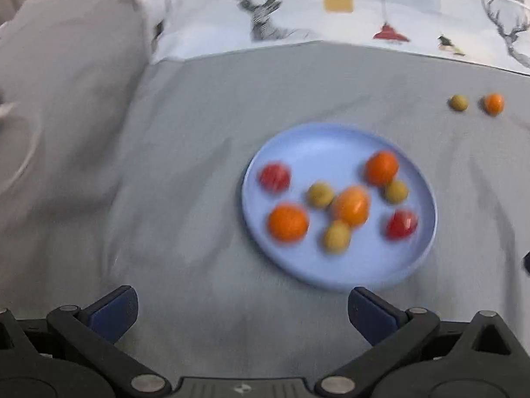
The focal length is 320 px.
Operator: Would the wrapped orange fruit at (x=350, y=205) survive a crop that discards the right half of the image?
Robot: No
Operator: To get the yellow-green fruit at (x=458, y=103) sliding away from the wrapped orange fruit at (x=350, y=205), which side of it do I hit, left or right, camera view?
Robot: Left
Operator: If x runs from the photo's left edge rightward, is the yellow-green fruit at (x=458, y=103)'s x minus the wrapped red fruit at (x=273, y=177)'s x negative?
Robot: No
